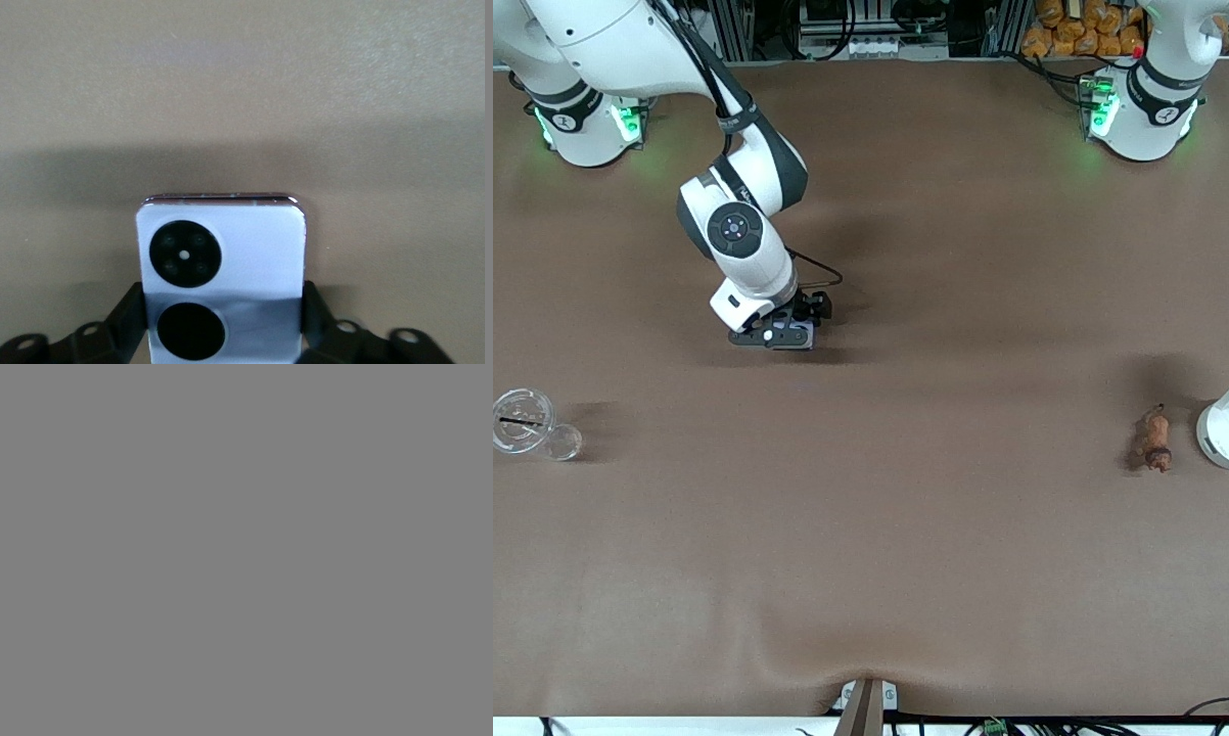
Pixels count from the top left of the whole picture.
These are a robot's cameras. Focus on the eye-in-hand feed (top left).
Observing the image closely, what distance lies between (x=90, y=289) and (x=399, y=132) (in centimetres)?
16.4

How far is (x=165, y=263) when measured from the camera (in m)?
0.12

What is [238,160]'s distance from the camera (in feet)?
0.42

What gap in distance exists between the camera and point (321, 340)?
101 millimetres

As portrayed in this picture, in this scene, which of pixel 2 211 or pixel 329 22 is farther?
pixel 2 211

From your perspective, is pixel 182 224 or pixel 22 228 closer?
pixel 182 224

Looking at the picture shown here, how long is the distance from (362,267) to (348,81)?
0.274ft

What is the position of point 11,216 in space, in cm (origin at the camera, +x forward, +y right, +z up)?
(14.3, -11.5, -1.6)

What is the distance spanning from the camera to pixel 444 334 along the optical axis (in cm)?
13.9

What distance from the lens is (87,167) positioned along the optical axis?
0.443ft

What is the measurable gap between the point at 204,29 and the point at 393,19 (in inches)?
2.93

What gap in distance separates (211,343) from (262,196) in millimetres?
69

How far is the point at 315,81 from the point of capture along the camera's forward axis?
120mm

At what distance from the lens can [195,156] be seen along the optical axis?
0.426 feet

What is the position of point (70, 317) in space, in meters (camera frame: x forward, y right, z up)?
(0.153, -0.092, -0.071)

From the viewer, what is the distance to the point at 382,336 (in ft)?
0.46
